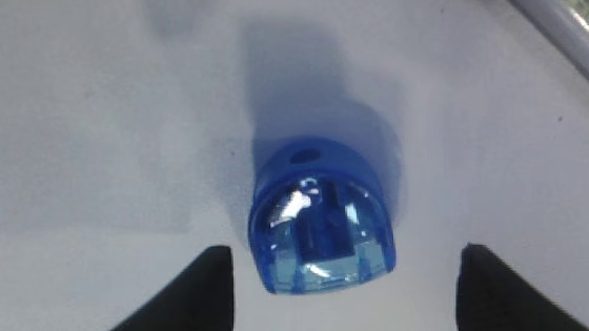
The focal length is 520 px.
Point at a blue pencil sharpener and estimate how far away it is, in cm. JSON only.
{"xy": [321, 228], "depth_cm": 12.6}
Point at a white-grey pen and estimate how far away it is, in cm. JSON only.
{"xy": [574, 13], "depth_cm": 11.6}
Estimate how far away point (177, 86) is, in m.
0.13
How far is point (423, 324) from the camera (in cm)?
16.5
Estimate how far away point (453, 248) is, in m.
0.15
